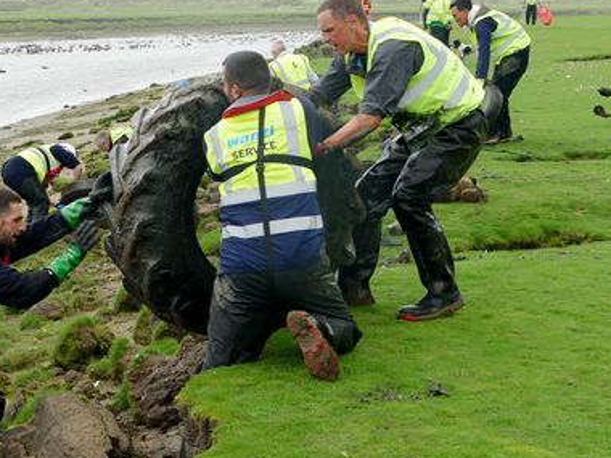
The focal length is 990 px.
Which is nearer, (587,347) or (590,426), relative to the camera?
(590,426)

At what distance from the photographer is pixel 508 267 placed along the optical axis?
11.9 metres

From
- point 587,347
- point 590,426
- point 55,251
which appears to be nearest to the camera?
point 590,426

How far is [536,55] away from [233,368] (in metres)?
36.7

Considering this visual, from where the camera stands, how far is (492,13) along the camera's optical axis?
19197 millimetres

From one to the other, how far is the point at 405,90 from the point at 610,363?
2888 millimetres

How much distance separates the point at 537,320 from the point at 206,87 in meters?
3.87

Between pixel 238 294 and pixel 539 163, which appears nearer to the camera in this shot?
pixel 238 294

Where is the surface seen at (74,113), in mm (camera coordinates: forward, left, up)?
(42352, 10033, 5044)

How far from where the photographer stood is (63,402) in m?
8.28

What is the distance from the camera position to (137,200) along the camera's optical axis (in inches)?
340

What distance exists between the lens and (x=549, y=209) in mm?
15092

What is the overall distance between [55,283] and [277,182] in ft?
6.70

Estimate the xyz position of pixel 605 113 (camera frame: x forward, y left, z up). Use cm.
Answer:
(2428, -701, 274)

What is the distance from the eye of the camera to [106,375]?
10.7 m

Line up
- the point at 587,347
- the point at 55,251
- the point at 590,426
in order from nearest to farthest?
the point at 590,426 < the point at 587,347 < the point at 55,251

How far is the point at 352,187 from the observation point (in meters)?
9.22

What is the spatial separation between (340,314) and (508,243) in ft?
20.6

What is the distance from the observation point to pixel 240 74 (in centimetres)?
789

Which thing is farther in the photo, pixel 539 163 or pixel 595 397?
pixel 539 163

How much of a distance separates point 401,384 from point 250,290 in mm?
1411

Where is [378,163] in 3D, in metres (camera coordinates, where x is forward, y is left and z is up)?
(9.79, -0.70, 0.64)

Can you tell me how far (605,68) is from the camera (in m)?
36.1
